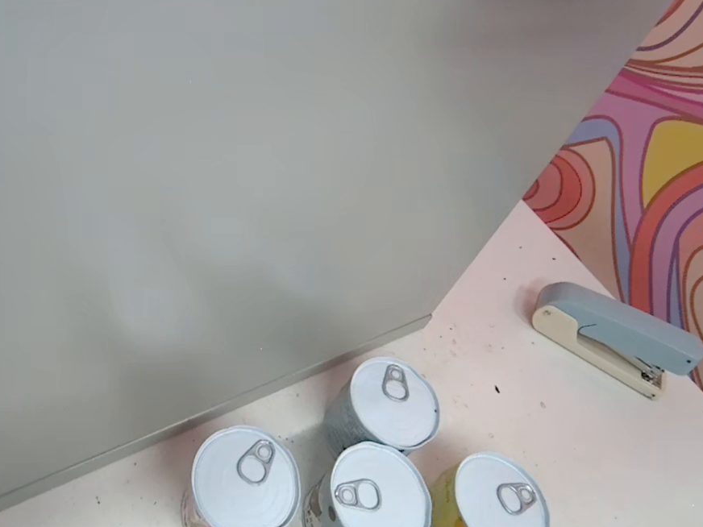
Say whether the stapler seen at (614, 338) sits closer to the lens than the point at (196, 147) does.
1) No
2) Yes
1) No
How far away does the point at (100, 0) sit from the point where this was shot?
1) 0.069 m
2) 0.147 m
2) 0.147 m
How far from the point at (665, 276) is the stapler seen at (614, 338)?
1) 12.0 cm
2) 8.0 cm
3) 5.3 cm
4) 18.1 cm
4) 18.1 cm
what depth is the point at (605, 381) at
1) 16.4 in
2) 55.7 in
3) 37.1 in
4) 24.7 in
4) 24.7 in
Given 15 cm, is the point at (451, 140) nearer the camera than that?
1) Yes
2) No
2) No
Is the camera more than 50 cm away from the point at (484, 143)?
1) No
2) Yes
1) No
